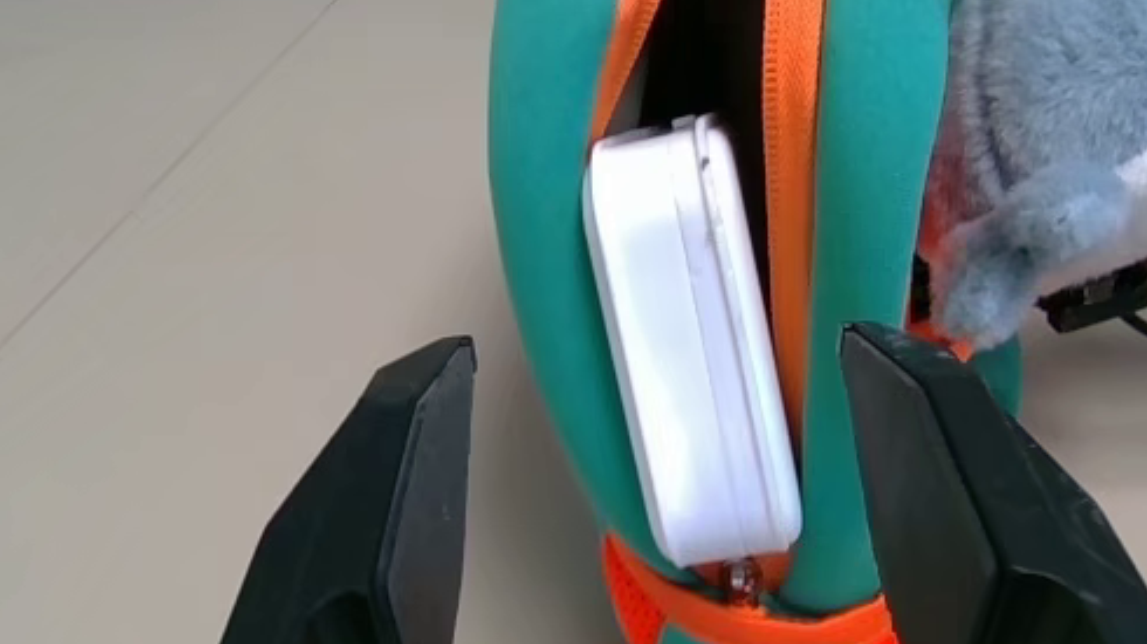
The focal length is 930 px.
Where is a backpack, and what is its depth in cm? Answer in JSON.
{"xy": [783, 24], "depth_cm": 16.3}
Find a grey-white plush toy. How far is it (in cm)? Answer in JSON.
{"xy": [1145, 31], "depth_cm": 15.6}
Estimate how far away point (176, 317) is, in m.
0.433
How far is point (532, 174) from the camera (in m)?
0.180
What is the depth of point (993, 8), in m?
0.175
